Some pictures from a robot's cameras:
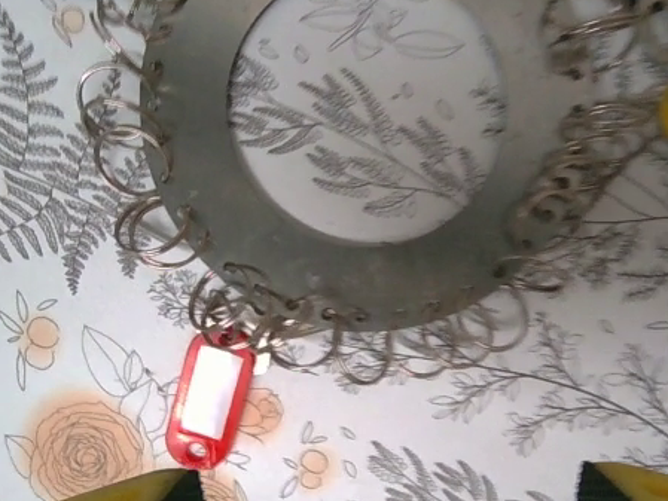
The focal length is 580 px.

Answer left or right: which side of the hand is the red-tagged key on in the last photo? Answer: Left
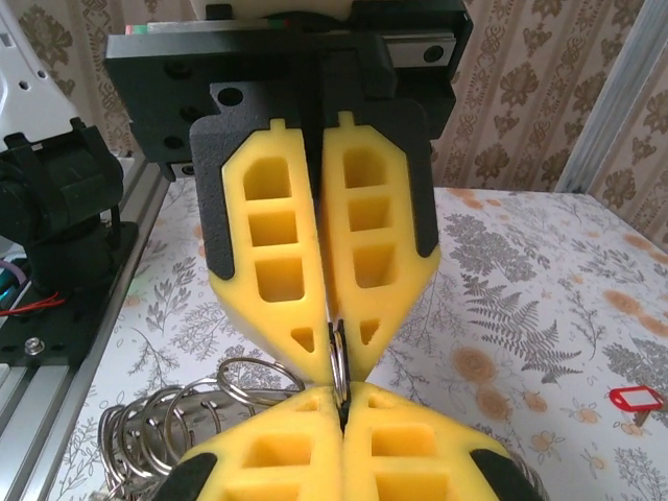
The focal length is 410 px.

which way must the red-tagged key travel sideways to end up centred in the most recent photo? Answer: Left
